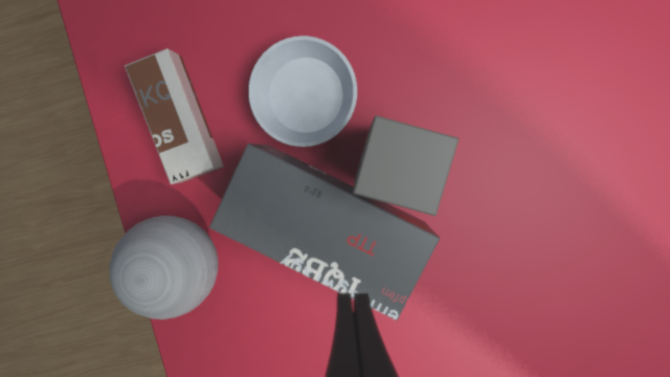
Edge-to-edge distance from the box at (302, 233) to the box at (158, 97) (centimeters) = 2.2
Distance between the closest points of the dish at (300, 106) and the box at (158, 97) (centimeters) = 3.8
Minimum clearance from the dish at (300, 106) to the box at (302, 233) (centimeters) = 0.7
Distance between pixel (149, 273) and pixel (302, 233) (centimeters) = 9.3
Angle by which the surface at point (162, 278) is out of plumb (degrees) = 68
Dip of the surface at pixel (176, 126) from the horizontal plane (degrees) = 0
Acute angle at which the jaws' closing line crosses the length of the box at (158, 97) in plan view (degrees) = 69
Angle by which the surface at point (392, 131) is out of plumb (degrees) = 90
